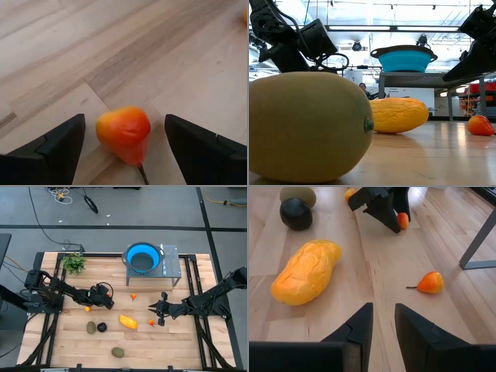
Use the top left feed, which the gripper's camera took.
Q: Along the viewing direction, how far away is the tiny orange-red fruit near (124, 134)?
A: 88 mm.
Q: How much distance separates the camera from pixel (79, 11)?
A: 145 mm.
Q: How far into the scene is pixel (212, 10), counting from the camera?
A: 167 mm.
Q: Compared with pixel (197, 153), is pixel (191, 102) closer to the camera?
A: No.
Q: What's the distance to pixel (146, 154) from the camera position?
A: 109 mm.
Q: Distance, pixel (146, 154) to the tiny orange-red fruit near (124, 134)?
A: 32 mm.
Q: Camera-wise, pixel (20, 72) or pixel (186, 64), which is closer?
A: Pixel (20, 72).
